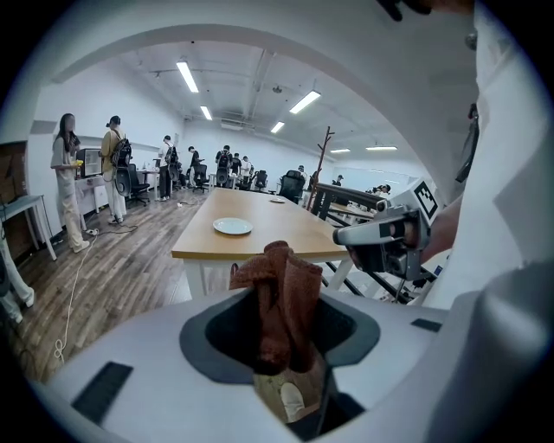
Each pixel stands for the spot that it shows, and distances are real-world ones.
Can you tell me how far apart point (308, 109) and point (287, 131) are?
1892mm

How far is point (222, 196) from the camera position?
36.55 inches

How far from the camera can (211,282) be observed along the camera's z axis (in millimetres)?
1051

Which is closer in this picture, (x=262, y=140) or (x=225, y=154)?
(x=225, y=154)

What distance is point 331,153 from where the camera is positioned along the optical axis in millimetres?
5152

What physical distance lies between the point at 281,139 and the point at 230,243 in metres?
5.943

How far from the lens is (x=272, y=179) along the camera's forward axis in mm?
5516

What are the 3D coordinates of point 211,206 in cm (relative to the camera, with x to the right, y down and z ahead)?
(-36.5, -8.8, 67.4)

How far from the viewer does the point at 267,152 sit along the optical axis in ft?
16.853

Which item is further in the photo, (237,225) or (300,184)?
(300,184)

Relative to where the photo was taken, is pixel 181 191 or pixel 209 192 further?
pixel 209 192

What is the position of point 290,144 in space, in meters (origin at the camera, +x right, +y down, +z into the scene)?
(0.559, -3.397, 5.213)

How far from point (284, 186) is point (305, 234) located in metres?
2.204

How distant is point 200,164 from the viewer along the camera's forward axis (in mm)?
3769

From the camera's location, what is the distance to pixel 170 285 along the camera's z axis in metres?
0.875

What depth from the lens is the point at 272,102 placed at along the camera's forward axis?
3277 millimetres

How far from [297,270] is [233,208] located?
684 mm

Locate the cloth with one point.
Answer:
[280, 291]
